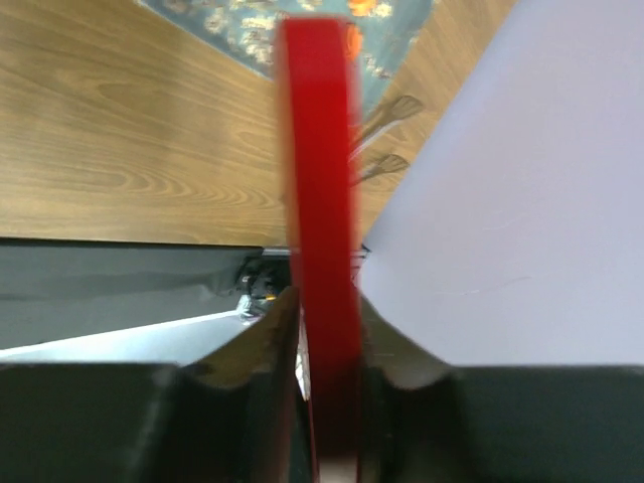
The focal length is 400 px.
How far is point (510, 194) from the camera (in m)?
0.773
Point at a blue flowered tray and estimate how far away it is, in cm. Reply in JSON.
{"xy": [237, 27], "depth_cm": 34.7}
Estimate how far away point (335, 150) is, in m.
0.077
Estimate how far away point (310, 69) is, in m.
0.073
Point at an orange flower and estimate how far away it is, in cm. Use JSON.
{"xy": [356, 44], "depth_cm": 46.6}
